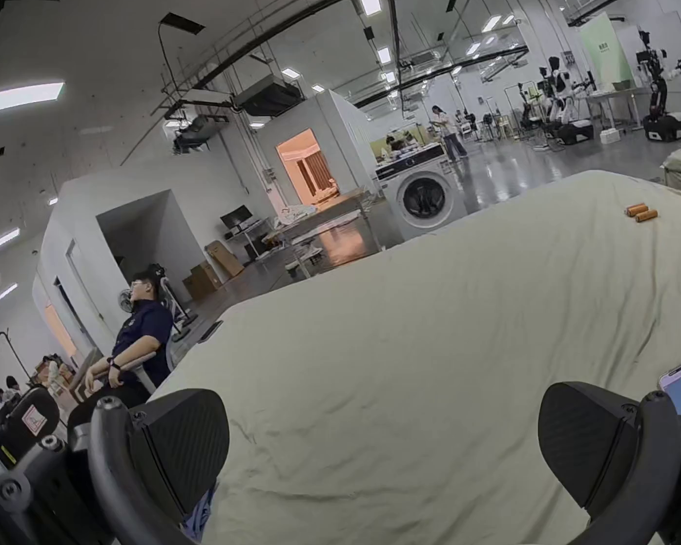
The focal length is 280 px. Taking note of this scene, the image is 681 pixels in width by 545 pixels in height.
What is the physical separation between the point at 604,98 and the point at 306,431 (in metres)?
5.696

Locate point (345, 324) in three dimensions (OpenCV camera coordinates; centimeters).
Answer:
(1.2, 14.8, 77.8)

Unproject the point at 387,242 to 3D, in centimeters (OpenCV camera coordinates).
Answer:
(54.5, -34.7, 315.9)

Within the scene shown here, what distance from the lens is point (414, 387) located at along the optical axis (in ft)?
1.532

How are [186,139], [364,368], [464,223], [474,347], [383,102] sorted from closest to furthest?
[474,347] < [364,368] < [464,223] < [186,139] < [383,102]

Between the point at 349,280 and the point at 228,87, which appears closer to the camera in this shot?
the point at 349,280

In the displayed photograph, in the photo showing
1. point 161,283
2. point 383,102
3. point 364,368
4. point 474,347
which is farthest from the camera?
point 383,102

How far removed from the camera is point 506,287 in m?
0.555

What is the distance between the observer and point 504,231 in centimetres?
77.5

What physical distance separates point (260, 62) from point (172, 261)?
20.314 ft

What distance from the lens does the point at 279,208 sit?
7.160 m

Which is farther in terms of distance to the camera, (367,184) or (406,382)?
(367,184)

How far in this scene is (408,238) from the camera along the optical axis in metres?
2.308

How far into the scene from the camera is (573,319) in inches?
14.50

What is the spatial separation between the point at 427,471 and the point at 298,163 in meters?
8.193

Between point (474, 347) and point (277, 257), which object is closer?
point (474, 347)

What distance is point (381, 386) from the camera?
1.670ft

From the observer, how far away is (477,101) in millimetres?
6308

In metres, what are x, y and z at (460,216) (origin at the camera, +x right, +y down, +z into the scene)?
(1.003, -0.471, 2.142)

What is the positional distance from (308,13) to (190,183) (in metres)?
4.309

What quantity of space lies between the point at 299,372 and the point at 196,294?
604.4 centimetres

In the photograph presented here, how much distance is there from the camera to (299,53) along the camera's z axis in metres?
6.964

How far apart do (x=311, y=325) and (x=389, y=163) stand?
1.689 m
